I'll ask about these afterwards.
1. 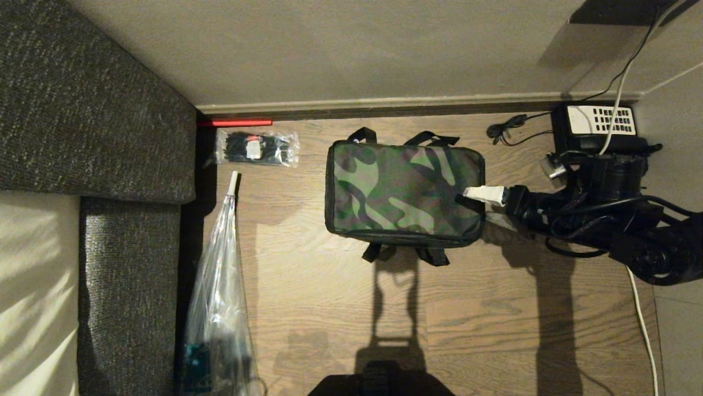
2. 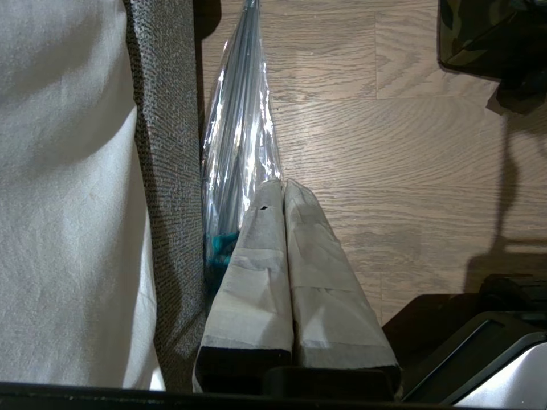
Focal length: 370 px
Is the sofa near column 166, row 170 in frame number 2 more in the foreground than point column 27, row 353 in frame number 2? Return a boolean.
false
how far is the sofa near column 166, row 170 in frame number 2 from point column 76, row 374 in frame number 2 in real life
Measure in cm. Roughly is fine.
18cm
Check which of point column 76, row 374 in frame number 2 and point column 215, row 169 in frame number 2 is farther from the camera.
point column 215, row 169 in frame number 2
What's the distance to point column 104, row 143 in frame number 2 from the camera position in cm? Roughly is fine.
19cm
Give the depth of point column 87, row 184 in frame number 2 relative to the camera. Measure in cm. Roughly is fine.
17cm
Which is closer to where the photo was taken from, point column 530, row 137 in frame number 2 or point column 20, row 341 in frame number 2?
point column 20, row 341 in frame number 2
